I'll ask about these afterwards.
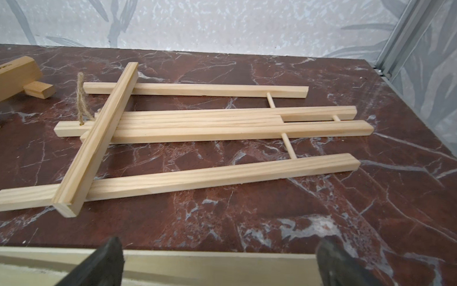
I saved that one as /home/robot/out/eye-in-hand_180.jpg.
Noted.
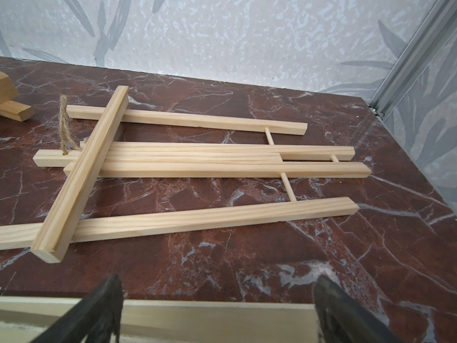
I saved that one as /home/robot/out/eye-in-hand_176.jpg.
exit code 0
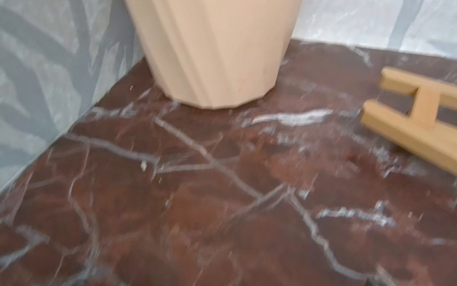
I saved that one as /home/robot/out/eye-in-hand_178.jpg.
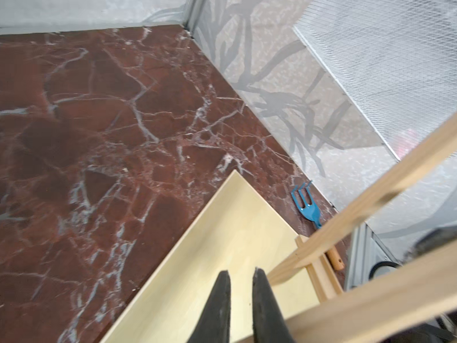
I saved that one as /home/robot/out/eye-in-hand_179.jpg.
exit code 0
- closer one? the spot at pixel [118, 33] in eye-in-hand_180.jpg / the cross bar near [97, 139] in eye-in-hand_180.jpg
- The cross bar near [97, 139] in eye-in-hand_180.jpg
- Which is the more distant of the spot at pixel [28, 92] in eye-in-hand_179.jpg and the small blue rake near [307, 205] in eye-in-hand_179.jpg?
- The small blue rake near [307, 205] in eye-in-hand_179.jpg
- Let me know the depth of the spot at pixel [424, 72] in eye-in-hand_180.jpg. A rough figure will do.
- About 37cm
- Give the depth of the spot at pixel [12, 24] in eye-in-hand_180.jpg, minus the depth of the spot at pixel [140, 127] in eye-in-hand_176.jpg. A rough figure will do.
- 14cm
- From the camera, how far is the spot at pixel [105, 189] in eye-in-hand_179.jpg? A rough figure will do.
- About 27cm
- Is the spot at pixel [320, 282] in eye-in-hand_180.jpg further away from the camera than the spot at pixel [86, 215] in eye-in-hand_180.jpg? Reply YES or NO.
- NO
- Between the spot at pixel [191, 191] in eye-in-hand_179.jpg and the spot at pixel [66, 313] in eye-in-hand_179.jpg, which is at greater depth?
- The spot at pixel [191, 191] in eye-in-hand_179.jpg
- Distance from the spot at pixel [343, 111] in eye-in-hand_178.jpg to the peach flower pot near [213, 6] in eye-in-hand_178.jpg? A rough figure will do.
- About 17cm
